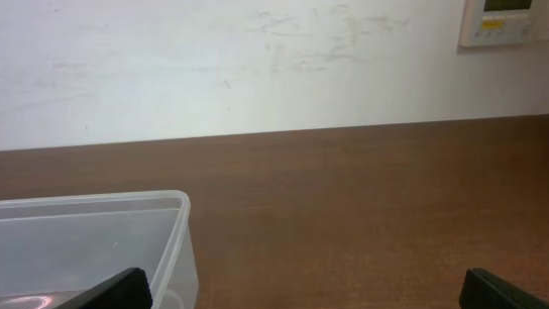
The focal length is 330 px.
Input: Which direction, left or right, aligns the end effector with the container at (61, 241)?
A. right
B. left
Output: B
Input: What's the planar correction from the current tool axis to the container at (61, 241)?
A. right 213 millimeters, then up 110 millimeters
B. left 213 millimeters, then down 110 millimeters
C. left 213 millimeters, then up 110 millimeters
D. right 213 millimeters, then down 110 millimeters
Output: B
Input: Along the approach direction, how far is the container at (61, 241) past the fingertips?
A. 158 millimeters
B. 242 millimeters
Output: A
